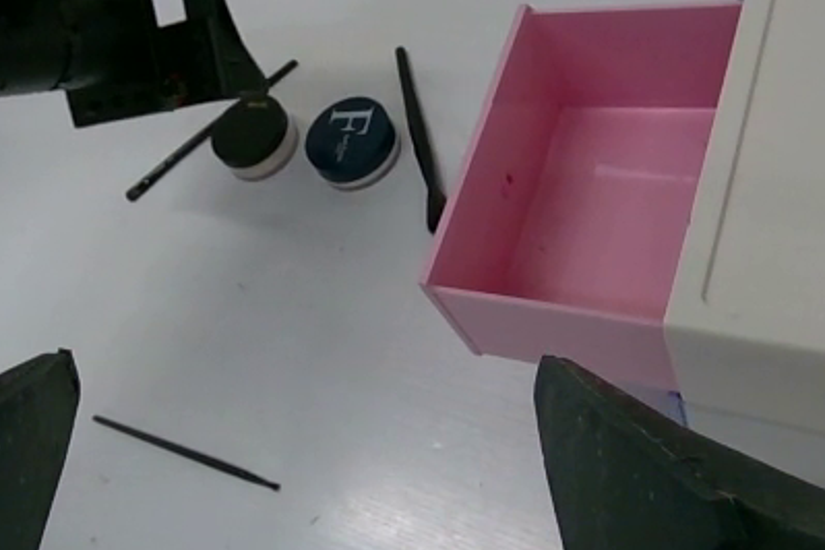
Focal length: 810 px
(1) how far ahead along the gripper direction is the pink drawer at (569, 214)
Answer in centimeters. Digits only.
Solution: 19.2
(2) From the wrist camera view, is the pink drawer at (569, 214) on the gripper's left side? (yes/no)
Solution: no
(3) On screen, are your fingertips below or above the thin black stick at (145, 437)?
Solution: above
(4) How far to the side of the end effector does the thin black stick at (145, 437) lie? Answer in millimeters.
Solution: left by 122
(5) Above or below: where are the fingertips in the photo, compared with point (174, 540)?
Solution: above
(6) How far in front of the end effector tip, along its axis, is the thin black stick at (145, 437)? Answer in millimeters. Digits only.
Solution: 185
